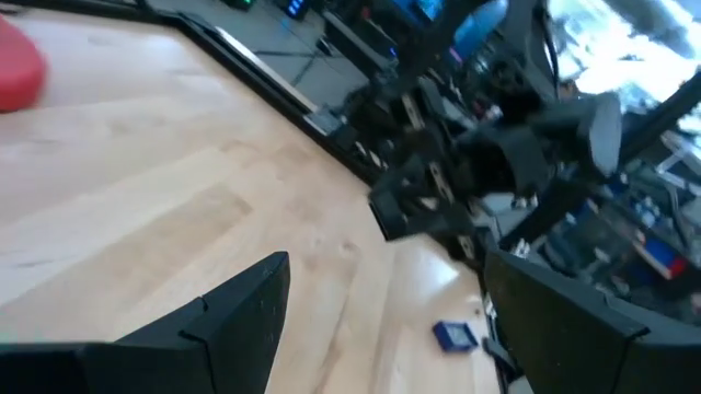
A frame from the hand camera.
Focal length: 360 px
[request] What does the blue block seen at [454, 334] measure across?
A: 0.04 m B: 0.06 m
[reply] A: 0.04 m
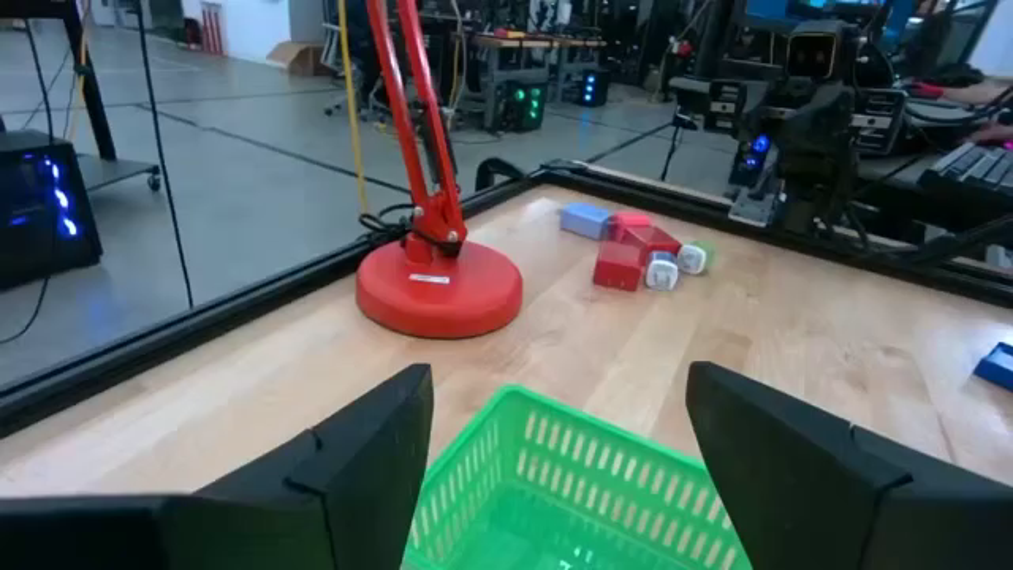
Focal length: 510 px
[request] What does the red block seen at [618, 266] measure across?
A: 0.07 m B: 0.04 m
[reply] B: 0.04 m
